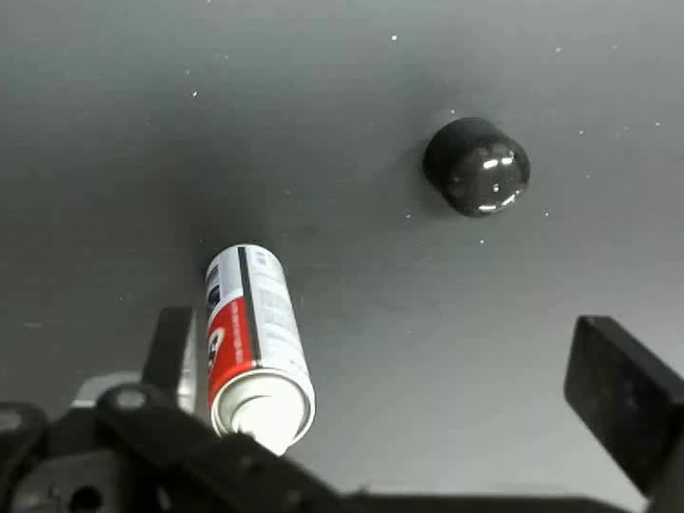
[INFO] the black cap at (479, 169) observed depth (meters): 0.414
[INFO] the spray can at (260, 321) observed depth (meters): 0.369
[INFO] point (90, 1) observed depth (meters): 0.374
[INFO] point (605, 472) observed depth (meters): 0.616
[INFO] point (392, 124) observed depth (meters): 0.441
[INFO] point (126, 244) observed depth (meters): 0.442
